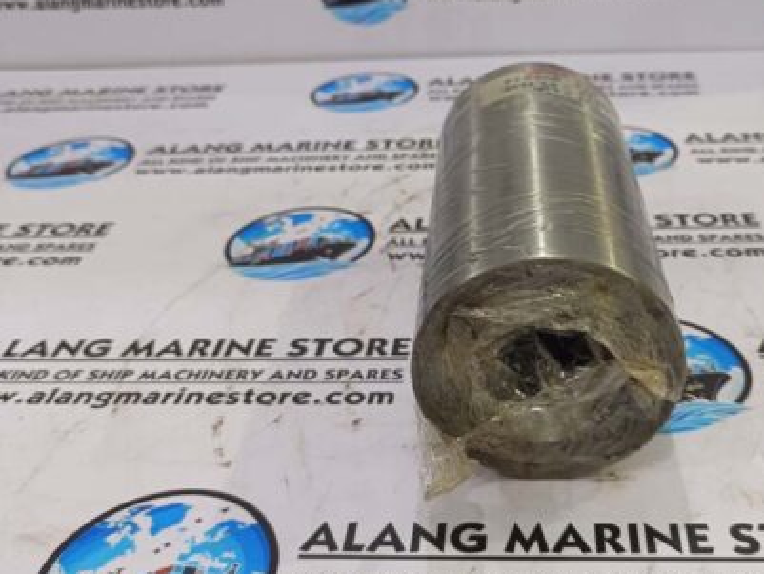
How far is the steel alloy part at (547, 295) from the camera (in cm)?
38.6
